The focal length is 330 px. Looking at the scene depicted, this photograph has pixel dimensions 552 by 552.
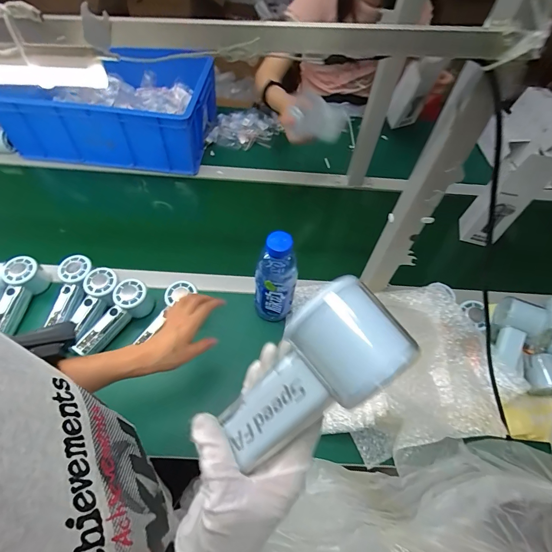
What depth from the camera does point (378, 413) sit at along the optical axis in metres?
0.499

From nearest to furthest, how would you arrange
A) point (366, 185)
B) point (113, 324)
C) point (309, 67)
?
point (113, 324) < point (366, 185) < point (309, 67)

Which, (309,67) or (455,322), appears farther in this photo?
(309,67)

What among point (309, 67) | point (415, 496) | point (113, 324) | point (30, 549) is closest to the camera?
point (30, 549)

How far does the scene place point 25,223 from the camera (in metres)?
0.823

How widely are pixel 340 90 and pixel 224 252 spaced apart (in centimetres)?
63.1

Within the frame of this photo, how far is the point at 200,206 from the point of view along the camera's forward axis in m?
0.858

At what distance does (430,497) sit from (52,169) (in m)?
1.037

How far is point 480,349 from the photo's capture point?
0.559 metres

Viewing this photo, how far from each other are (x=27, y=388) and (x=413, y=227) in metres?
0.501

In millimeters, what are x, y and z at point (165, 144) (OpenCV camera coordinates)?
(-257, -308, 779)

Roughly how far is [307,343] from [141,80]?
3.326 ft

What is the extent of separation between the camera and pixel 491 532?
341 millimetres

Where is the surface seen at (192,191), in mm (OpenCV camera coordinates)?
(-217, -218, 861)

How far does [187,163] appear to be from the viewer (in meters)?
0.848

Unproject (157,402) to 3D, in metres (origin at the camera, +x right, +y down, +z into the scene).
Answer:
(-0.199, 0.213, 0.562)

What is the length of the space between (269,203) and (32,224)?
0.590 meters

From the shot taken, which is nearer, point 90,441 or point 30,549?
point 30,549

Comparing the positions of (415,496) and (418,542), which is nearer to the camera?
(418,542)

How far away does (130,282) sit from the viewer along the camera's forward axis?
606 millimetres

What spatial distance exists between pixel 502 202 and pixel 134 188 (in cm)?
84.5

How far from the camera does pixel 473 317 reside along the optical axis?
1.954 feet

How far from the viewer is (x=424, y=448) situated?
520mm
